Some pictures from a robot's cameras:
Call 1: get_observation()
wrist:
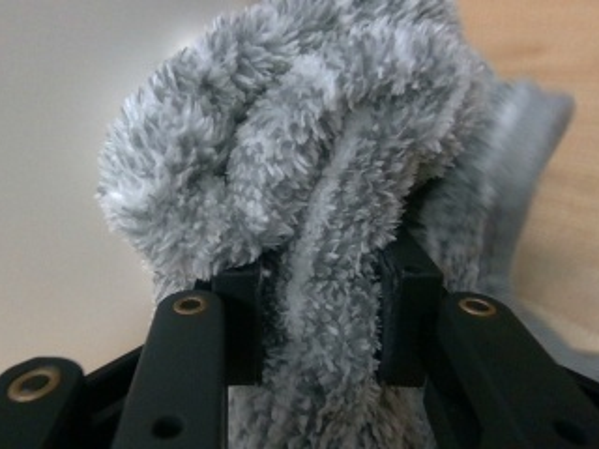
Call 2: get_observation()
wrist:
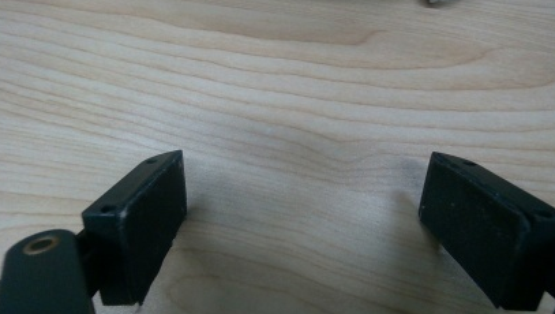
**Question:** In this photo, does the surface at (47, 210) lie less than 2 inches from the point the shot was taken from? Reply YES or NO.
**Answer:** NO

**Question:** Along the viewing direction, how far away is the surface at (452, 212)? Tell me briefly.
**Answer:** 3.2 inches, roughly.

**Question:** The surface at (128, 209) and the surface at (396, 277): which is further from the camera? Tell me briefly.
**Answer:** Farther: the surface at (396, 277)

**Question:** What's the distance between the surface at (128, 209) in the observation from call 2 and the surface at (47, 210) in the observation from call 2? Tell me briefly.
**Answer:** Looks like 2.6 inches.

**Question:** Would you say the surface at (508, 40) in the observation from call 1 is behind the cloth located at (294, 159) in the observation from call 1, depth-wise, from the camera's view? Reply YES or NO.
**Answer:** YES

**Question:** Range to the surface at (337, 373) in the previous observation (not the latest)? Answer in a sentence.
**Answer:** I'd estimate 3.2 inches.

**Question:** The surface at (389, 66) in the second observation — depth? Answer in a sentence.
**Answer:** It's 5.3 inches away.

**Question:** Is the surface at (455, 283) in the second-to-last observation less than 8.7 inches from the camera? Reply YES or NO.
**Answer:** YES

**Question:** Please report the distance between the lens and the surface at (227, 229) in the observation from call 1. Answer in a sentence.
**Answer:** That's 3.2 inches.

